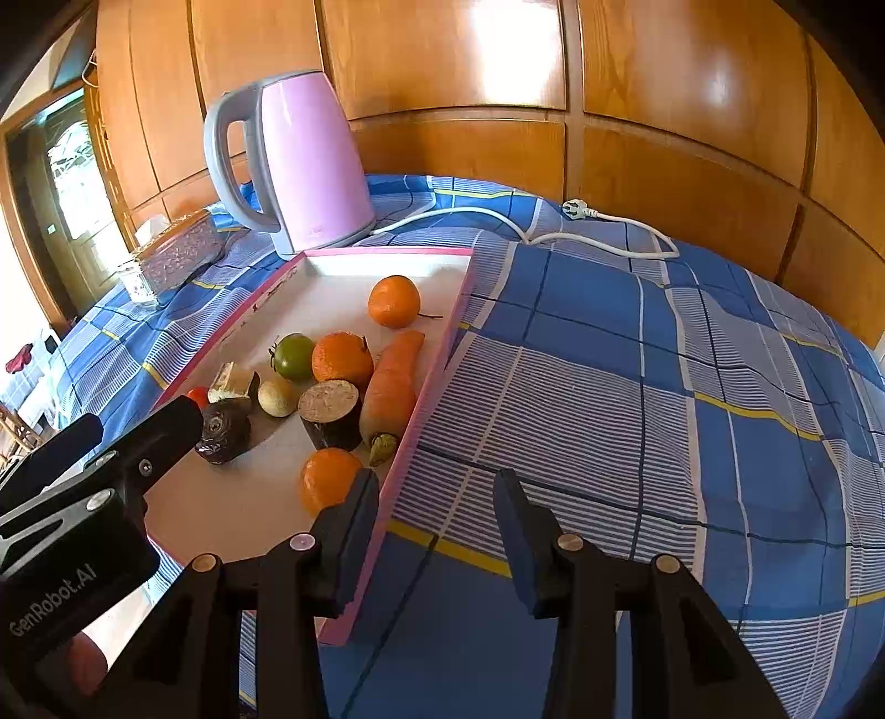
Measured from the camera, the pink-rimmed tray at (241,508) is 16 centimetres away.
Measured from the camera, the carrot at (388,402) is 17 centimetres away.
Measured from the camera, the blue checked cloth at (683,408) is 19 centimetres away.
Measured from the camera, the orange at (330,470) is 14 centimetres away.
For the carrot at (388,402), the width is 3 centimetres.
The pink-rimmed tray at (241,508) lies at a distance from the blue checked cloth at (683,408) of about 29 centimetres.
